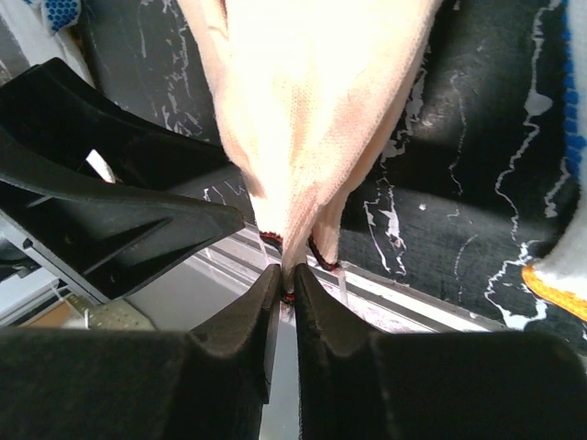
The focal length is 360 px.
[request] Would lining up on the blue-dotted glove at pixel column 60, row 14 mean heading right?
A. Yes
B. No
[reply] B
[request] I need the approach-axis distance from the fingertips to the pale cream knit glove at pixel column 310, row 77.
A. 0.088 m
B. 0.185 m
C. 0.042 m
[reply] C
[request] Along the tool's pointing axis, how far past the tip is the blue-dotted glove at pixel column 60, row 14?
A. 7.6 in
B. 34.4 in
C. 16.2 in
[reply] A
